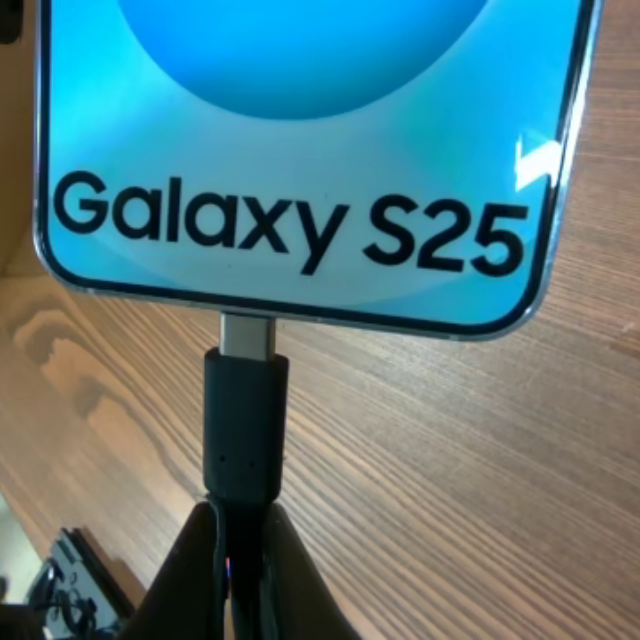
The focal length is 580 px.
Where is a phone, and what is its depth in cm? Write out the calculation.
Location: (304, 153)
Opposite edges: (36, 169), (569, 169)
Size in pixels = 569 - 36 = 533 px
Physical size ≈ 6.7 cm
Distance = focal length · physical size / size in pixels = 580 · 6.7 / 533 = 7.3 cm
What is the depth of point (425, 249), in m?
0.071
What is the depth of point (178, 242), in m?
0.076
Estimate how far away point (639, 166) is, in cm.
34.2
